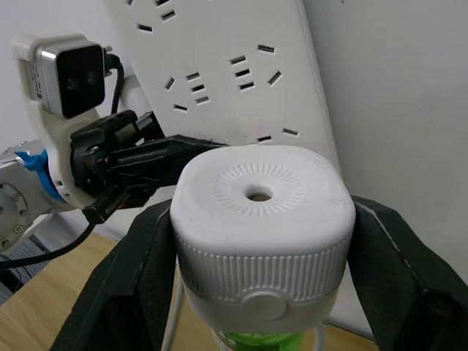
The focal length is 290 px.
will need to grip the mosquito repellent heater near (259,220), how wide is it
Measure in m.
0.049 m
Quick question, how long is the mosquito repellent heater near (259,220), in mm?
69 mm
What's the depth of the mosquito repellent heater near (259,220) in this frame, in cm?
7.9 cm
